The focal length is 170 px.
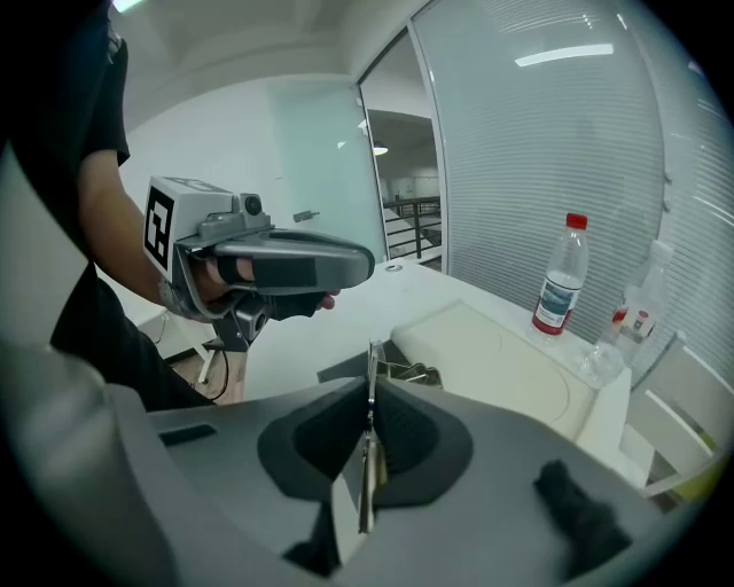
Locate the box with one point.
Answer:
(494, 357)

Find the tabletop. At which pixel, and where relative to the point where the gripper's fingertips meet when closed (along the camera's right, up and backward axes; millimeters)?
[293,345], offset (-175, -70, -275)

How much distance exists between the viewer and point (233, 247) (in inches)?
3.63

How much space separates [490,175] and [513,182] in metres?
0.13

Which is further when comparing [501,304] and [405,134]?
[405,134]

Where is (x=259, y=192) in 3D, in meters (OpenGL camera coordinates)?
(-0.970, 0.897, -1.244)

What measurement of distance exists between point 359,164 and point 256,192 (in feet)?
3.34

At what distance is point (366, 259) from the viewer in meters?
0.12

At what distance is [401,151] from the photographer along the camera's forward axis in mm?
2658

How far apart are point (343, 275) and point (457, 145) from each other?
3.855 feet

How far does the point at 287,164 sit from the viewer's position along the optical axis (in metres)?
1.25

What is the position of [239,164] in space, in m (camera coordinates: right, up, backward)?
(-1.127, 1.115, -1.069)

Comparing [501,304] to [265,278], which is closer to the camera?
[265,278]

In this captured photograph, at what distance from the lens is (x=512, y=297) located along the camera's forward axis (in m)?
0.83

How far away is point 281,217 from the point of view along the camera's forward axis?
4.634 ft

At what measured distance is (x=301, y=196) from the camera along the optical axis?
1414mm

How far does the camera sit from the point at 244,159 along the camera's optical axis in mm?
1074

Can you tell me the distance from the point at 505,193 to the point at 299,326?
1.06 meters

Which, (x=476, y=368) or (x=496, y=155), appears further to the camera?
(x=496, y=155)
